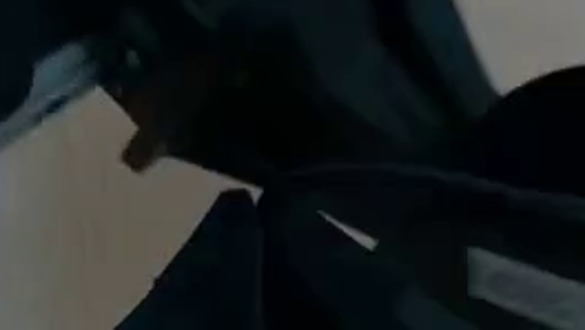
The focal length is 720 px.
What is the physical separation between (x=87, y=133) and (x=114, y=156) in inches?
0.51

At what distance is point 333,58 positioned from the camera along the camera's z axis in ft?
0.381

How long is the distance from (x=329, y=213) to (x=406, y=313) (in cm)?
5.7

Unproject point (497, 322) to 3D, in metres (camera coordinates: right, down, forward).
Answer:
(0.032, 0.025, 0.124)

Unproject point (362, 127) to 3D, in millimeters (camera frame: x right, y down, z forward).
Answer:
(11, -6, 119)

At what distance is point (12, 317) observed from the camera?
219 mm

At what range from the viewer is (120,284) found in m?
0.229

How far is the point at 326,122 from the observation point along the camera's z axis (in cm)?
11.8

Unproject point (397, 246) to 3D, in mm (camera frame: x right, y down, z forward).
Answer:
(17, 13, 126)

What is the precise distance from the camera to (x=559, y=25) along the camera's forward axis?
0.299 meters

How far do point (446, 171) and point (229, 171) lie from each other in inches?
1.59

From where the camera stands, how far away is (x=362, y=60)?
12.1 cm

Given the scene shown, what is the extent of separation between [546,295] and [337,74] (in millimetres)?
45

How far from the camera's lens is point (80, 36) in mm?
106

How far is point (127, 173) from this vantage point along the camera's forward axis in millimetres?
245

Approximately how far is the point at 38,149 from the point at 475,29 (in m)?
0.174

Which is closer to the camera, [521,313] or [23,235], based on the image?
[521,313]

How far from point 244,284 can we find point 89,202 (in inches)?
6.92

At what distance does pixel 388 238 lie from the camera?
0.414 feet

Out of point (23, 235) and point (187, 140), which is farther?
point (23, 235)
